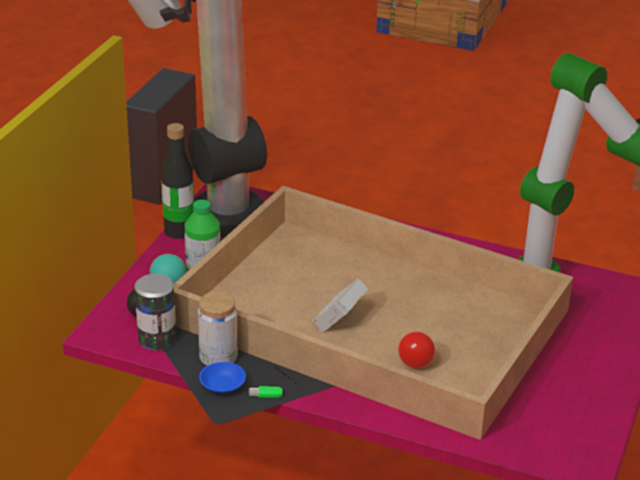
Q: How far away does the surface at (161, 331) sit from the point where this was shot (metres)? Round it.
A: Around 2.4 meters.
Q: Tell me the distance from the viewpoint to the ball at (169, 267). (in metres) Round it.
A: Around 2.5 meters.
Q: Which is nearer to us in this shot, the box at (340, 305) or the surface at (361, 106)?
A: The box at (340, 305).
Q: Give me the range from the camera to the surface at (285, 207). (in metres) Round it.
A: Around 2.7 meters.
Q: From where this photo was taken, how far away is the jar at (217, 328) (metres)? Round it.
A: Around 2.3 meters.
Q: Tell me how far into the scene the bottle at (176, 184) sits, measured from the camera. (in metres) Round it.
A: Around 2.6 meters.
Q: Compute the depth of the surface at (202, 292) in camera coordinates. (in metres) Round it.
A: Around 2.5 meters.
